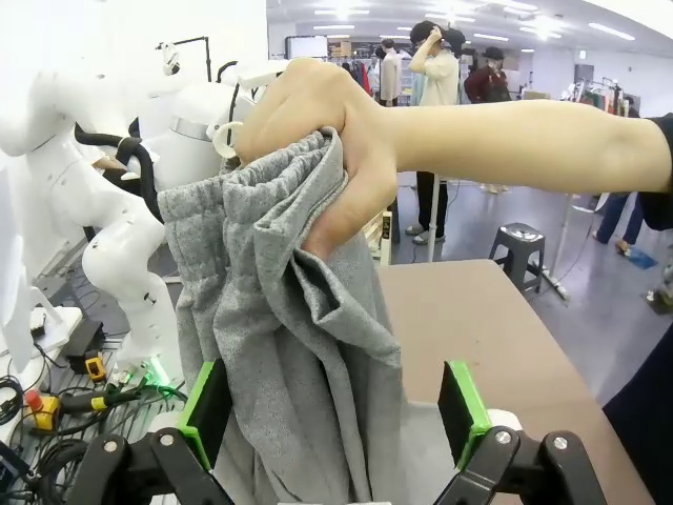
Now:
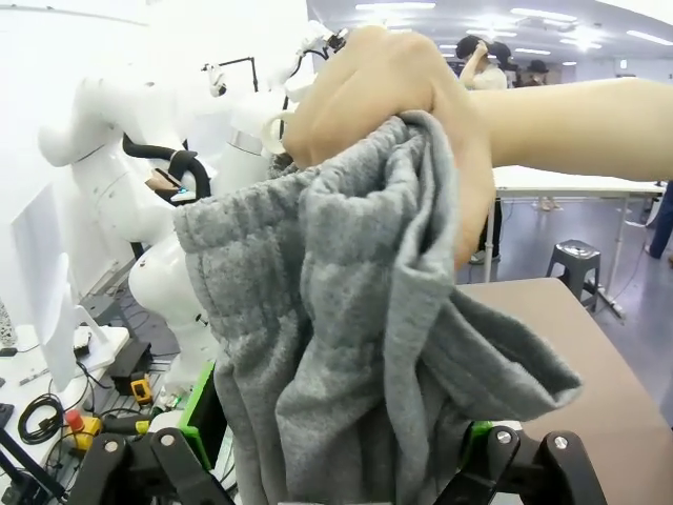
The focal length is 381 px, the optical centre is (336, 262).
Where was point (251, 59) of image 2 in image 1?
[206, 38]
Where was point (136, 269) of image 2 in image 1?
[89, 251]
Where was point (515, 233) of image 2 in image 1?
[462, 214]
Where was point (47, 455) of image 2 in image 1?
[10, 436]
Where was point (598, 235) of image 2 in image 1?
[545, 218]
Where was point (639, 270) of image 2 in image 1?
[585, 255]
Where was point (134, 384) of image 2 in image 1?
[88, 362]
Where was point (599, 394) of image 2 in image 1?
[528, 370]
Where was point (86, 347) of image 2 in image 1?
[42, 328]
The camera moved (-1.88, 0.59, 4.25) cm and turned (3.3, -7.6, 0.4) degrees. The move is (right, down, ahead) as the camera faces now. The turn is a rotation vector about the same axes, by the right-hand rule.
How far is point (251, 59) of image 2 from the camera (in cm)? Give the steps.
Match in image 1: (206, 38)
Lens distortion: too large to triangulate
Estimated depth ≈ 222.9 cm
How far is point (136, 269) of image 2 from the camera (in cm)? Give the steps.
Match in image 1: (89, 251)
Lens distortion: too large to triangulate
Estimated depth ≈ 58.7 cm
